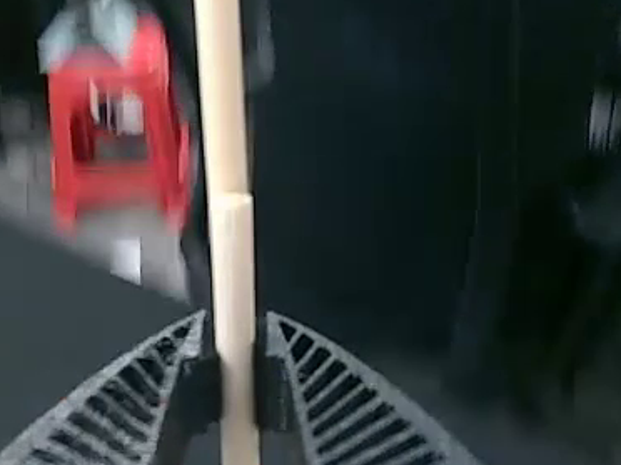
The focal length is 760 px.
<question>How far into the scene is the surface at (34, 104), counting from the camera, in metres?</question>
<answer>1.584 metres</answer>
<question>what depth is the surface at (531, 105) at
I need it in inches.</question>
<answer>23.7 inches</answer>
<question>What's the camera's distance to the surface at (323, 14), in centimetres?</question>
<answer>60.7 centimetres</answer>
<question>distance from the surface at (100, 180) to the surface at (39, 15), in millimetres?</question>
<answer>416 millimetres</answer>
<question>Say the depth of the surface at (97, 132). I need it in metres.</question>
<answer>1.328 metres</answer>
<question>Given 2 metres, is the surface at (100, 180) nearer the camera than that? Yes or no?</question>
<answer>yes</answer>
